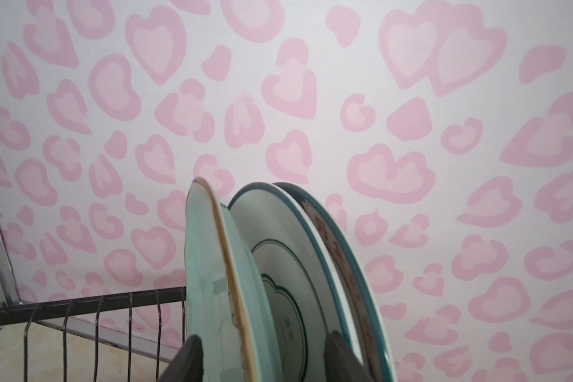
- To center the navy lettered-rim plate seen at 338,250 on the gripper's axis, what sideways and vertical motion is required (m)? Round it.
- You'd move 0.03 metres to the right and 0.02 metres up.
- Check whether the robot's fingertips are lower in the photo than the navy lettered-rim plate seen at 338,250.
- Yes.
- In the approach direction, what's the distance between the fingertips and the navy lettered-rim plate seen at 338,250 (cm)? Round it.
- 3 centimetres more.
